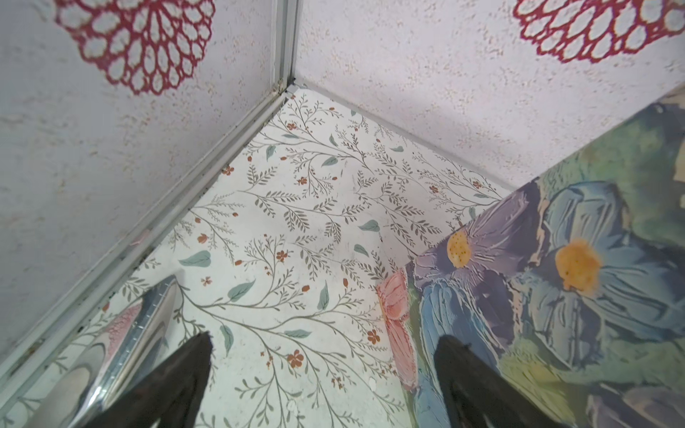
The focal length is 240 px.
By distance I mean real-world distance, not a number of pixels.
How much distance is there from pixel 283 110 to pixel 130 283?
1.055ft

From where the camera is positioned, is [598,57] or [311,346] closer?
[311,346]

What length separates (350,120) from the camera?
0.444m

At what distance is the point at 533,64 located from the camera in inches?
13.46

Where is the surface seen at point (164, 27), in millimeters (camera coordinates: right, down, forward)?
(-165, -178, 246)

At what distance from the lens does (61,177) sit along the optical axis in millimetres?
215

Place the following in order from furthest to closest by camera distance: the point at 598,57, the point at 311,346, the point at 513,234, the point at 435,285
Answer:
the point at 598,57 > the point at 311,346 > the point at 435,285 > the point at 513,234

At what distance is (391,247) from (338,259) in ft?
0.261

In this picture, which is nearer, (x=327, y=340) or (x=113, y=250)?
(x=327, y=340)

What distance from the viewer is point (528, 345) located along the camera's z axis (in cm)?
11.3

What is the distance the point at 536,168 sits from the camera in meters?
0.441

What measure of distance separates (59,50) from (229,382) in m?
0.292

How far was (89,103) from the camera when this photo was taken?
21.2 centimetres

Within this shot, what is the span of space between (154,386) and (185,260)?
22.8cm

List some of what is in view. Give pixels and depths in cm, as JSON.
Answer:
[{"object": "shiny metal utensil", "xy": [141, 334], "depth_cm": 21.3}]

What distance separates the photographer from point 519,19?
318mm

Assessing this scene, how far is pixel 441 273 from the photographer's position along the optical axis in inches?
7.29

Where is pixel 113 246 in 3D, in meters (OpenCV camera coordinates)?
(-0.258, 0.040, 0.293)
